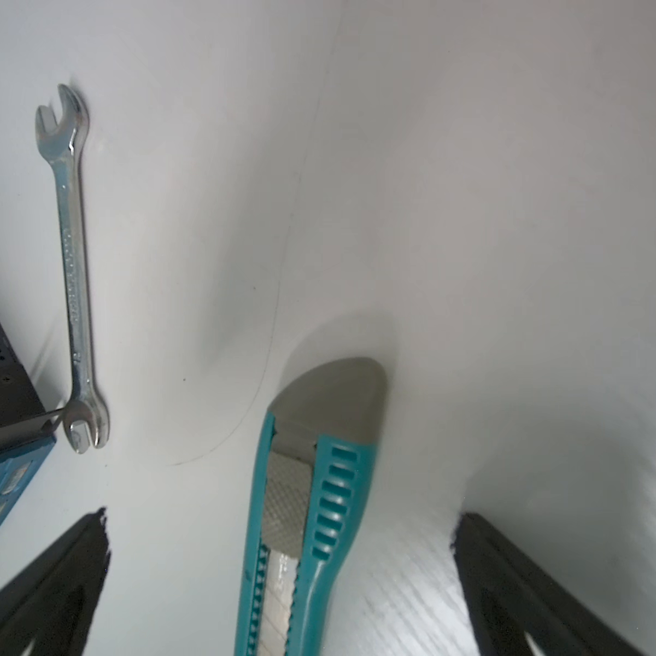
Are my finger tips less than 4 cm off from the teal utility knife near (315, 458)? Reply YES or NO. YES.
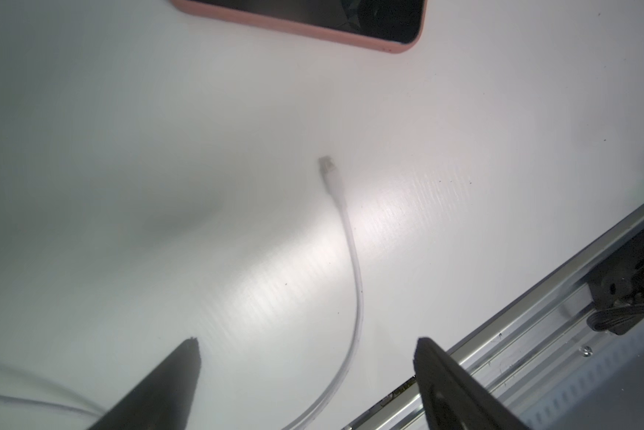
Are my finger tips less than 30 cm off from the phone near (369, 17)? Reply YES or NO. YES.
